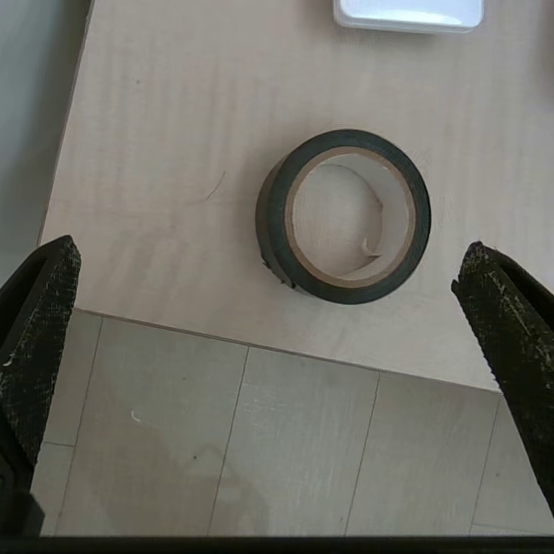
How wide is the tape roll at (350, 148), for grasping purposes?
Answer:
0.058 meters.
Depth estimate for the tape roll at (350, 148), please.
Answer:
0.160 meters.
